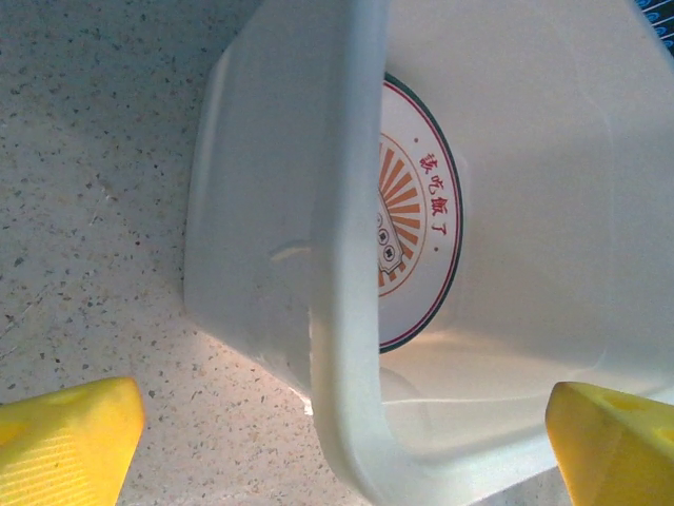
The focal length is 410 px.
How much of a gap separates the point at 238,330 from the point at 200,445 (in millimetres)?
121

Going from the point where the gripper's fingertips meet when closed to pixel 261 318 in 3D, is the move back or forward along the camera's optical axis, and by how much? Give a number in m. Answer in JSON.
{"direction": "forward", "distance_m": 0.057}

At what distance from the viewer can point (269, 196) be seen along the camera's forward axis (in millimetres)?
141

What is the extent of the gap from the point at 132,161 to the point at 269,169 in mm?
124

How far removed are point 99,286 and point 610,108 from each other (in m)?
0.364

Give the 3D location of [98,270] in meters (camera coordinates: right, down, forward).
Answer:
(-0.126, 0.010, 0.216)

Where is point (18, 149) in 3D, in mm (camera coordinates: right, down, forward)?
(-153, -50, 195)

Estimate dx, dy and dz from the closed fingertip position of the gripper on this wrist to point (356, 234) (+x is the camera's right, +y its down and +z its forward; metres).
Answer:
(0.003, -0.038, 0.001)

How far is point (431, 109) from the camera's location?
34.7cm

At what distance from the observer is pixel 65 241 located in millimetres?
206

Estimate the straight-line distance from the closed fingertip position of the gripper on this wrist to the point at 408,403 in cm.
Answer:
8.7

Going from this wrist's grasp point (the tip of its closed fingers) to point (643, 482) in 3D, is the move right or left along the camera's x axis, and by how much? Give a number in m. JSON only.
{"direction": "right", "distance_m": 0.048}

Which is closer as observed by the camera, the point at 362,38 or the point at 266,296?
the point at 362,38

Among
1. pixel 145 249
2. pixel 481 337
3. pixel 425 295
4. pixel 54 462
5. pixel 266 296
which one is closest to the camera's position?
pixel 54 462

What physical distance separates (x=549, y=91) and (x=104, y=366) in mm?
342

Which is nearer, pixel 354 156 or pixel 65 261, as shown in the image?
pixel 354 156

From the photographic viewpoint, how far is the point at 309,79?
116 millimetres

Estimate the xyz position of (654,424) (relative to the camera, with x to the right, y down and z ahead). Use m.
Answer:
(0.054, 0.029, 0.069)

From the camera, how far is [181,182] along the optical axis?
24.4 centimetres

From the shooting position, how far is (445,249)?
0.308 m

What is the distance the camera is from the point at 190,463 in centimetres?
24.4

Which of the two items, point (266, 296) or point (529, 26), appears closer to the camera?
point (266, 296)

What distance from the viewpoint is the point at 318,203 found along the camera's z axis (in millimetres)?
98

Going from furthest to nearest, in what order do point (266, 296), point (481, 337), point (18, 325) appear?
point (481, 337) > point (18, 325) > point (266, 296)

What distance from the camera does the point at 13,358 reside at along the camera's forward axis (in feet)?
0.632

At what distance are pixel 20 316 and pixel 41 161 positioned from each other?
7.6 cm

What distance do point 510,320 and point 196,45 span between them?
0.337m
